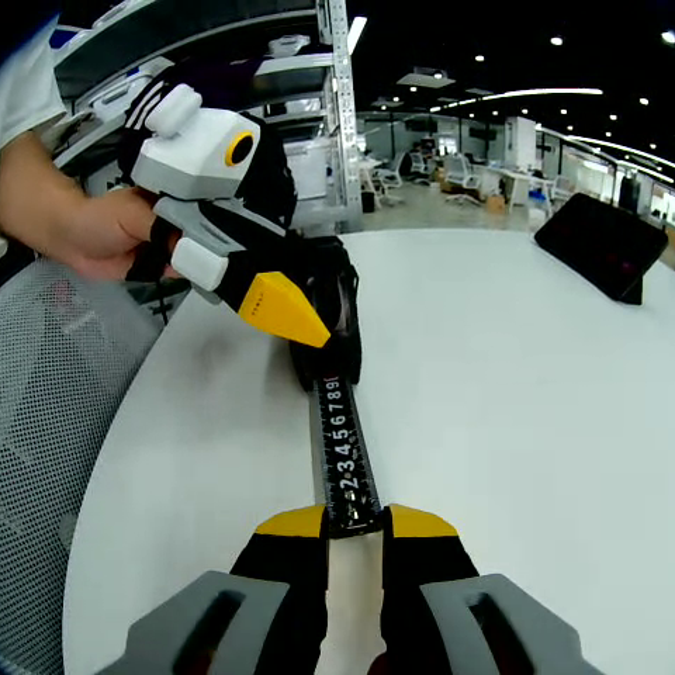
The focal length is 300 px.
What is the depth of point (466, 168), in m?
3.85
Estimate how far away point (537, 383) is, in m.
0.20
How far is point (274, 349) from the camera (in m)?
0.25
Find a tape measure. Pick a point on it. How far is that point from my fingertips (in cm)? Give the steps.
Where the fingertips would meet: pixel (367, 492), depth ≈ 12.5 cm
Tape measure: pixel (350, 495), depth ≈ 11.7 cm
Ahead = object depth - fingertip depth = 11.7 - 12.5 = -0.8 cm
Right of the fingertips ≈ -0.7 cm
Down from the fingertips ≈ -0.3 cm
Total distance = √(ahead² + right² + down²) = √((-0.8)² + (-0.7)² + (-0.3)²) = 1.1 cm
